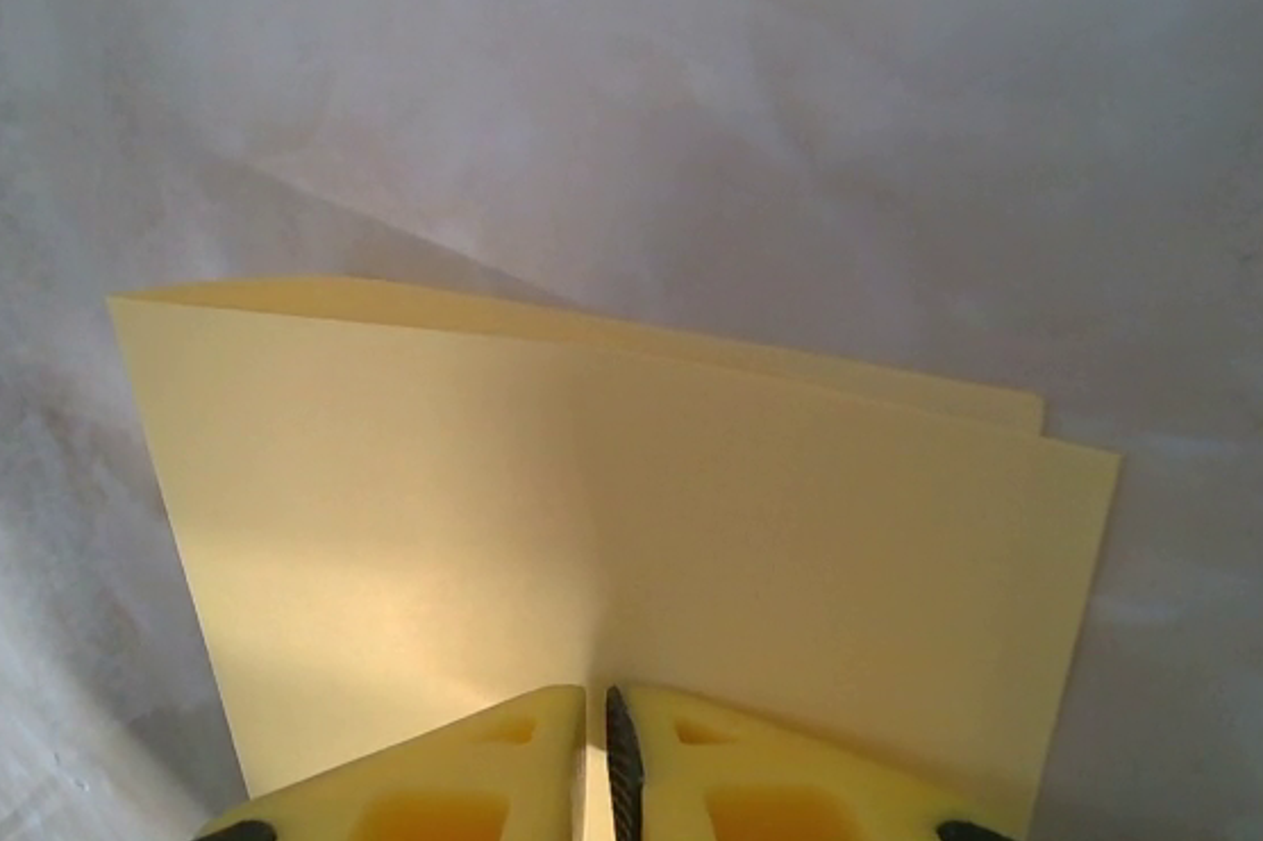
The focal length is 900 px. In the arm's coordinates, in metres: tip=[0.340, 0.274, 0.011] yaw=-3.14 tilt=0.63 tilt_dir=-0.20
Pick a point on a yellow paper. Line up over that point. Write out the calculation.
Yellow paper: pixel (435, 523)
Spot straight below the gripper: (618, 721)
Offset right in the image ≈ -0.017 m
Offset up in the image ≈ 0.022 m
Image right, in the arm's axes = (cos(yaw), sin(yaw)) = (cos(-3.14), sin(-3.14)) = (-1.000, -0.002)
Image up, in the arm's axes = (-sin(yaw), cos(yaw)) = (0.002, -1.000)
Move = offset right · image right + offset up · image up = -0.017 · (-1.000, -0.002) + 0.022 · (0.002, -1.000) = (0.017, -0.022) m
Target = tip + move = (0.340, 0.274) + (0.017, -0.022) = (0.357, 0.252) m
Distance to move = √(0.017² + (-0.022)²) = 0.028 m
Lined up before moving (within 0.02 m)? 0.028 ≥ 0.02, so no
